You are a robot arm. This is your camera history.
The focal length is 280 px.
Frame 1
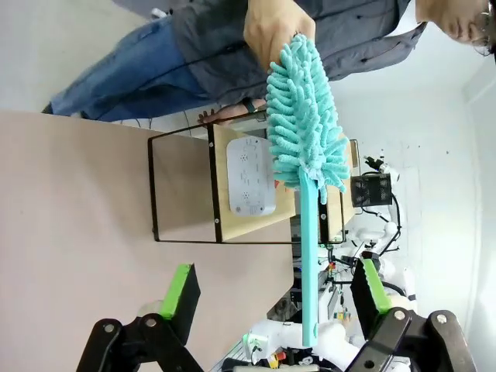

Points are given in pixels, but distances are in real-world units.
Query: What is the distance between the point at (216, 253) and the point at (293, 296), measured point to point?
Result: 166.6 centimetres
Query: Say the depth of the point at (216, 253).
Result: 72.1 centimetres
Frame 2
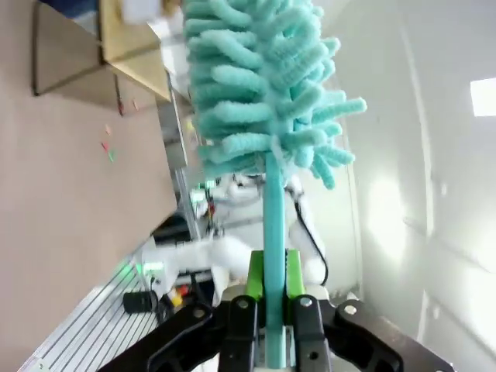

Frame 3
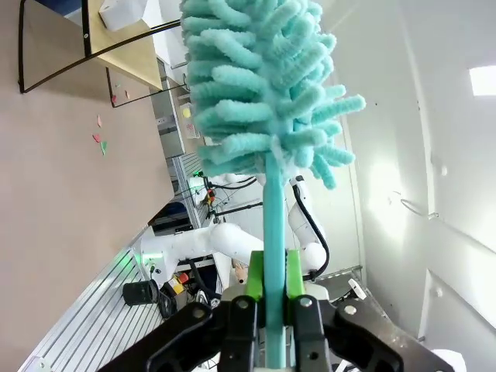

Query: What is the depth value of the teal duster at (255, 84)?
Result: 10.8 centimetres
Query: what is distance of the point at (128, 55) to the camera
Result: 49.0 centimetres
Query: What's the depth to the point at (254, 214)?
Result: 381.0 centimetres
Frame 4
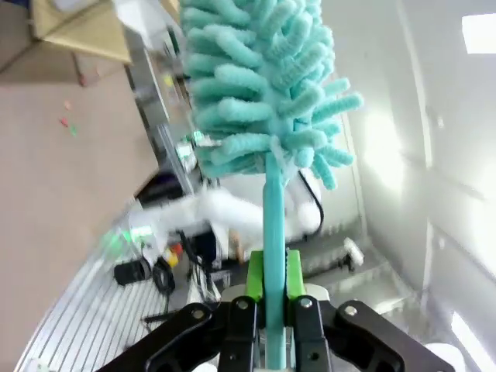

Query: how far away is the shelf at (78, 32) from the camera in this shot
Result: 37.5 centimetres
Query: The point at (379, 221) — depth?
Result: 351.3 centimetres
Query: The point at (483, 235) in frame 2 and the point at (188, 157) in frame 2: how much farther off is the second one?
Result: 69.3 centimetres
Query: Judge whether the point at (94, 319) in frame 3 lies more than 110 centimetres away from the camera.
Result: nope
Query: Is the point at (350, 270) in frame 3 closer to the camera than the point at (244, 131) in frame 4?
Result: nope
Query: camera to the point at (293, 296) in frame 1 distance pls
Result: 216.6 centimetres
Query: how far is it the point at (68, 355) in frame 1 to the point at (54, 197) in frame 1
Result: 25.0 centimetres
